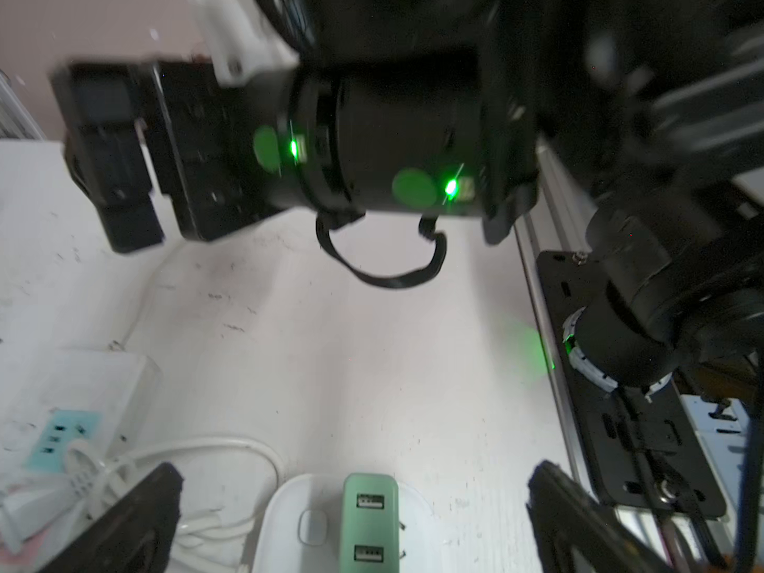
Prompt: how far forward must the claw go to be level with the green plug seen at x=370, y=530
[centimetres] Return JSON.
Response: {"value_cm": 2.9}

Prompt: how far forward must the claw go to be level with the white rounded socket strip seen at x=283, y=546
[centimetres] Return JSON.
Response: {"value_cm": 5.9}

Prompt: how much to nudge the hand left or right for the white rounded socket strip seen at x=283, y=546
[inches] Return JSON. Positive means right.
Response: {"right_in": -1.6}

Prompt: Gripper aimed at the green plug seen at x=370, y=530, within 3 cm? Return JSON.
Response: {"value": false}

